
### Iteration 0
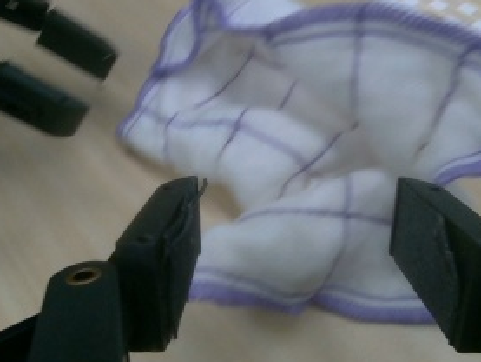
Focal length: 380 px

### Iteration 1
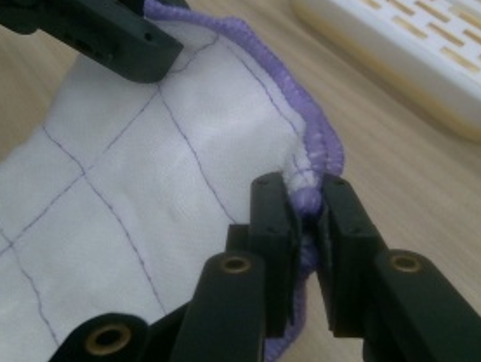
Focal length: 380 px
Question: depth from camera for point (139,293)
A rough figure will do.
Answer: About 13 cm

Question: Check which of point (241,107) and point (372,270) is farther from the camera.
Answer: Point (241,107)

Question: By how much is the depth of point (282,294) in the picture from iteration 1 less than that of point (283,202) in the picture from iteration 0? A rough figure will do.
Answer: 9 cm

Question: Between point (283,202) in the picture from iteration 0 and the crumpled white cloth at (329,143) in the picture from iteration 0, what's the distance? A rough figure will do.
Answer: About 4 cm

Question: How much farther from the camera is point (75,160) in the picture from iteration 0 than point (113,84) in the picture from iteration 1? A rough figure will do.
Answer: 7 cm

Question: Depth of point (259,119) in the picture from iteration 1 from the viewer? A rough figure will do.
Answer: About 11 cm

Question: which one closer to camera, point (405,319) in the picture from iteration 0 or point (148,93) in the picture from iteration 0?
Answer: Point (405,319) in the picture from iteration 0

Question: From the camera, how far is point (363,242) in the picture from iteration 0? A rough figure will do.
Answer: About 16 cm

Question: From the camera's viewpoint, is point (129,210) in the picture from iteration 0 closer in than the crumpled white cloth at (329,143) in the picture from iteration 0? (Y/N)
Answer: N

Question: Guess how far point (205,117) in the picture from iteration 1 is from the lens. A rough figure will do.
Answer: About 13 cm

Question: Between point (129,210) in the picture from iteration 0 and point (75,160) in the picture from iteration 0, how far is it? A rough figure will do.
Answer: About 5 cm

